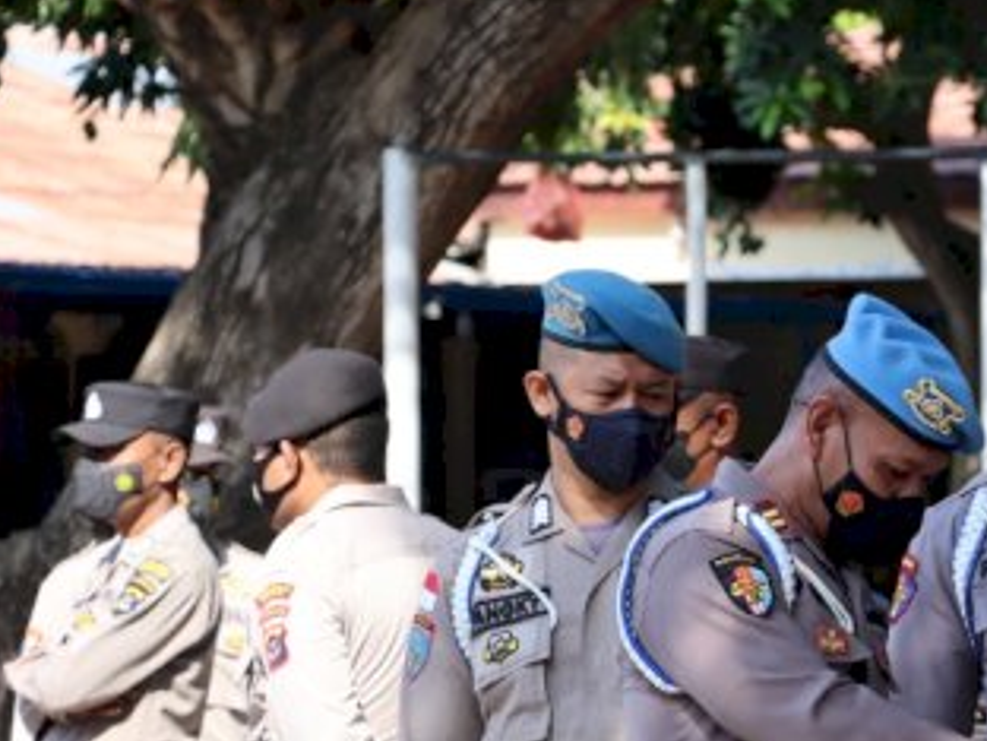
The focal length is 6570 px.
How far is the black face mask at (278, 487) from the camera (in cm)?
1290.3
